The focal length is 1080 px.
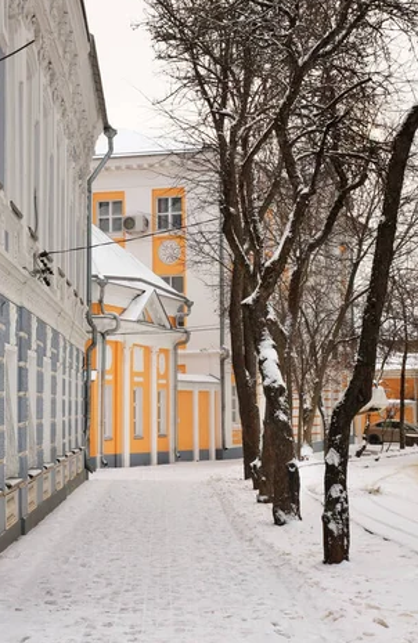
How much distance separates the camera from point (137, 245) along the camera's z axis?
1735 inches

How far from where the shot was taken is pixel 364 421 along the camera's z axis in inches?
2426

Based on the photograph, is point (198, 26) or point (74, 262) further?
point (74, 262)

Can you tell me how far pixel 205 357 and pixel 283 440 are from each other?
27153 millimetres

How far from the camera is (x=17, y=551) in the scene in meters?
12.7

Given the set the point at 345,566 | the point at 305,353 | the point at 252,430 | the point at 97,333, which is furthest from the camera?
the point at 305,353

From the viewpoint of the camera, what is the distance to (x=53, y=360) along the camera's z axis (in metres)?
19.2

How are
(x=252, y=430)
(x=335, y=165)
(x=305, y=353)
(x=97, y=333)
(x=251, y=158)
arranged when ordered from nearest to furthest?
(x=335, y=165) → (x=251, y=158) → (x=252, y=430) → (x=97, y=333) → (x=305, y=353)

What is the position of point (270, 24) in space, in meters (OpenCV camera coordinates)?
(0.72, -3.49, 12.72)

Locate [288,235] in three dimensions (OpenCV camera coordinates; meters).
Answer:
(1.04, -1.12, 14.14)

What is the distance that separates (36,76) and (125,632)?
10.6m

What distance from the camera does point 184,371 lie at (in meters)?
42.0

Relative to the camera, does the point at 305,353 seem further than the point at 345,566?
Yes

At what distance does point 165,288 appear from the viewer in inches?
1527

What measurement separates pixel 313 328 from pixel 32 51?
20964mm

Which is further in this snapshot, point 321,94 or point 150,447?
point 150,447

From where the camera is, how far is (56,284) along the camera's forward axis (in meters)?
19.3

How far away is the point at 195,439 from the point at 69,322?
17718mm

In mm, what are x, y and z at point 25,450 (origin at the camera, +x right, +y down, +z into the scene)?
(-2523, 1771, 14863)

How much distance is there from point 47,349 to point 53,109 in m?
4.27

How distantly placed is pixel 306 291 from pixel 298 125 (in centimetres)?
1992

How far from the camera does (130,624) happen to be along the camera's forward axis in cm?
811

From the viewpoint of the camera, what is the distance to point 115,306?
33.5m
